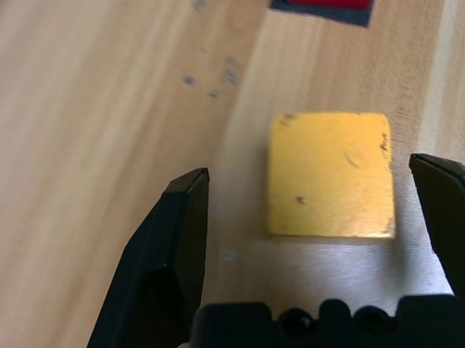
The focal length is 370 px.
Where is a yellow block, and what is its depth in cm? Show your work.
Pixel: (330, 174)
Edges: (330, 112), (330, 237)
Size in pixels = 237 - 112 = 125 px
Actual size ≈ 4.1 cm
Depth = focal length · actual size / size in pixels = 370 · 4.1 / 125 = 12.1 cm
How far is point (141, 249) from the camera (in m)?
0.081
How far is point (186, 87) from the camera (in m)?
0.170
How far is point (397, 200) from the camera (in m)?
0.150
